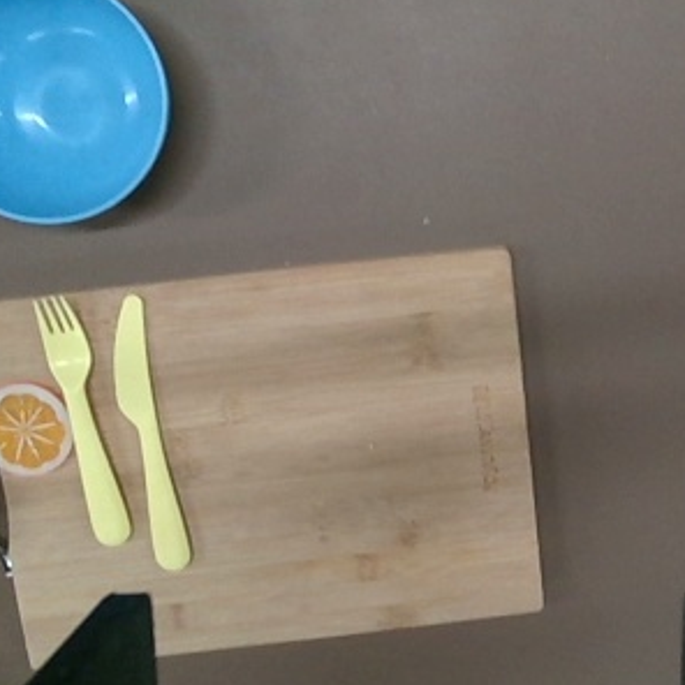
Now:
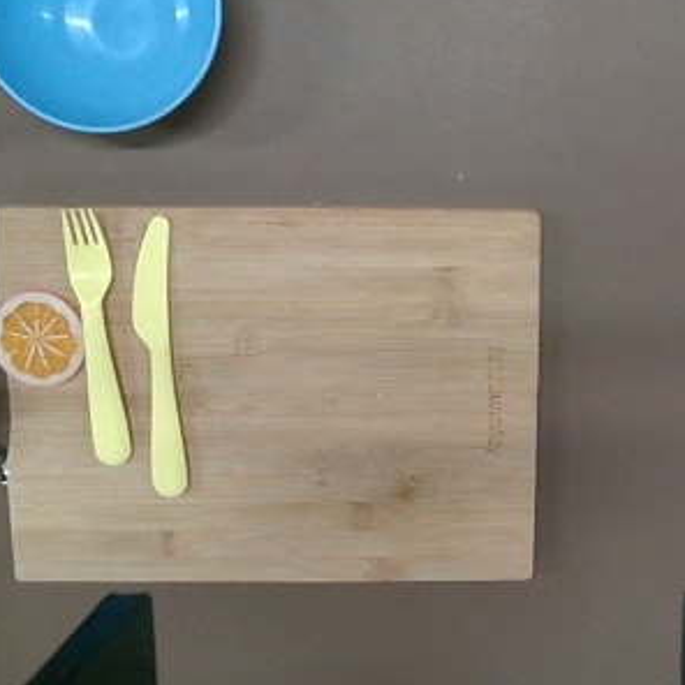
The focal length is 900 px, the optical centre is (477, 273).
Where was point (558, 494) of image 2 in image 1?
[560, 522]
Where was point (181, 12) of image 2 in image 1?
[129, 92]
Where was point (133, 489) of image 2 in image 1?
[137, 566]
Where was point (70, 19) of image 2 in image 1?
[20, 113]
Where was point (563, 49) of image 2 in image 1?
[513, 83]
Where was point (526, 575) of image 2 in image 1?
[537, 606]
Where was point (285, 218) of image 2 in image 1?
[256, 283]
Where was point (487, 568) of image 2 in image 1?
[497, 603]
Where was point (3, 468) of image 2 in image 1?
[6, 560]
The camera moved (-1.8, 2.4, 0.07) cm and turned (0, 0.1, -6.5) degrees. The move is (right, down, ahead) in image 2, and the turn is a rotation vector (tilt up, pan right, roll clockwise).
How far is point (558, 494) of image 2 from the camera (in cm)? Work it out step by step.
In image 1: (560, 522)
Lens distortion: small
Without the rotation = (560, 522) rotated by (0, -0.1, 6.5) degrees = (530, 530)
Disparity in y = 530 − 494 = 36 px
Pixels from centre = 530 − 273 = 257 px
Depth = (focal length × move down − pixels from centre × move ahead) ÷ disparity = (900 × 2.4 − 257 × 0.07) ÷ 36 = (2160 − 17.99) ÷ 36 = 2142.01 ÷ 36 = 59.5 cm
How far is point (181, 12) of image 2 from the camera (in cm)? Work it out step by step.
In image 1: (129, 92)
Lens distortion: small
Without the rotation = (129, 92) rotated by (0, -0.1, 6.5) degrees = (150, 54)
Disparity in y = 54 − 12 = 42 px
Pixels from centre = 54 − 273 = -219 px
Depth = (focal length × move down − pixels from centre × move ahead) ÷ disparity = (900 × 2.4 − (-219) × 0.07) ÷ 42 = (2160 − (-15.33)) ÷ 42 = 2175.33 ÷ 42 = 51.8 cm
